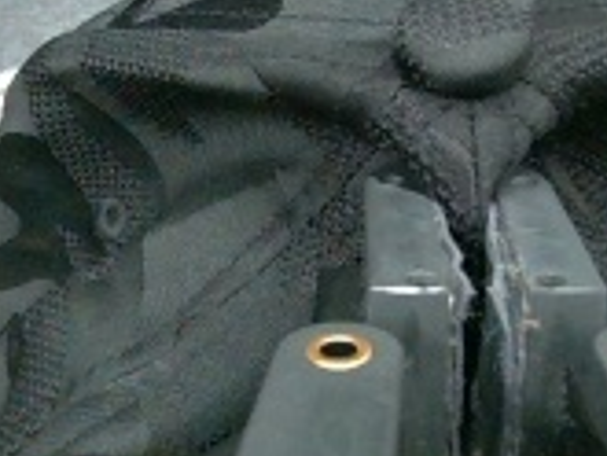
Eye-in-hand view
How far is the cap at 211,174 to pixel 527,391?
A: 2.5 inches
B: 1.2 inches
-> A
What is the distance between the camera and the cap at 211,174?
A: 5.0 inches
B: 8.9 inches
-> A
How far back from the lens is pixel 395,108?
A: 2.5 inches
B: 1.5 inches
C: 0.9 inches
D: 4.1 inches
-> D
